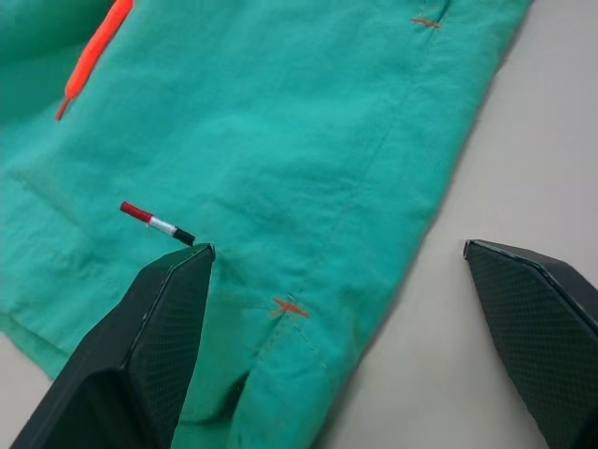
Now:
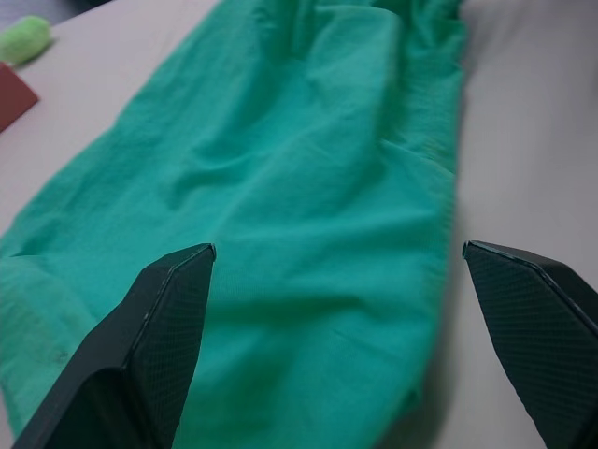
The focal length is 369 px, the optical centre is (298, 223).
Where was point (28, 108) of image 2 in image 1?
out of view
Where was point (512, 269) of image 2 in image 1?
on the gripper
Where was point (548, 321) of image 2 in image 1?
on the gripper
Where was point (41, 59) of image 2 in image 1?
out of view
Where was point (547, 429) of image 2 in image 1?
on the gripper
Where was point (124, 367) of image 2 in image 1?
on the gripper
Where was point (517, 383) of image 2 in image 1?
on the gripper
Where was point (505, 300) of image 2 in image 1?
on the gripper
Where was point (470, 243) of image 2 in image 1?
on the gripper
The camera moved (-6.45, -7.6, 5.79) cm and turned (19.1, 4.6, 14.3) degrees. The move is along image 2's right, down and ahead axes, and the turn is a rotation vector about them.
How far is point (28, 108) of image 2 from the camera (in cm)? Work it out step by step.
Match in image 1: out of view, so can't triangulate
Estimated depth ≈ 44.8 cm
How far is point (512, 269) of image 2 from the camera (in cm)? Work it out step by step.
Match in image 1: it moves with the camera, so can't triangulate
Estimated depth ≈ 8.0 cm
